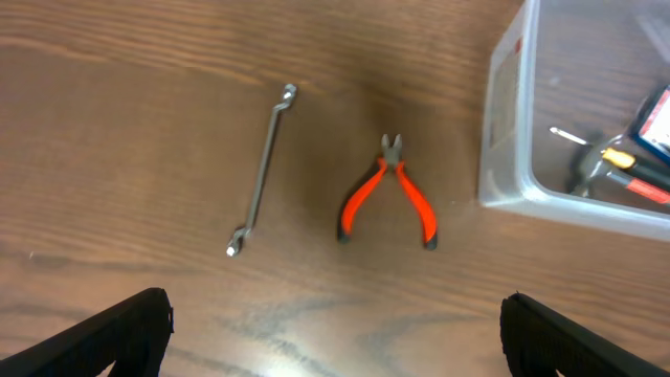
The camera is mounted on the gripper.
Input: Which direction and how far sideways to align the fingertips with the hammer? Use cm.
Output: 23.9 to the right
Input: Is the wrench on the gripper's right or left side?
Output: left
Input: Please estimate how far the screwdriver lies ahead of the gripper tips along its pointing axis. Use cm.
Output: 21.0
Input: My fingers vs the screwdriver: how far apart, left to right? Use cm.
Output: 27.6 to the right
